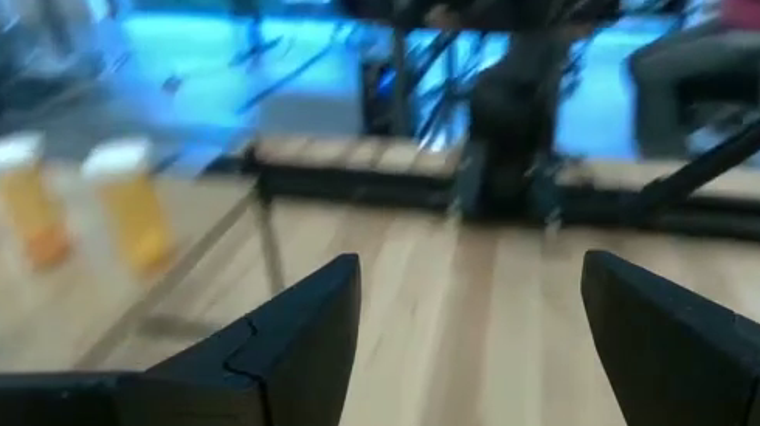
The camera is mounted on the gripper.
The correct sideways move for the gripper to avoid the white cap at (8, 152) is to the right.
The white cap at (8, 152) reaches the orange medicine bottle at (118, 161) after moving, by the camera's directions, 5.6 centimeters to the right, 0.5 centimeters down and 0.4 centimeters back.
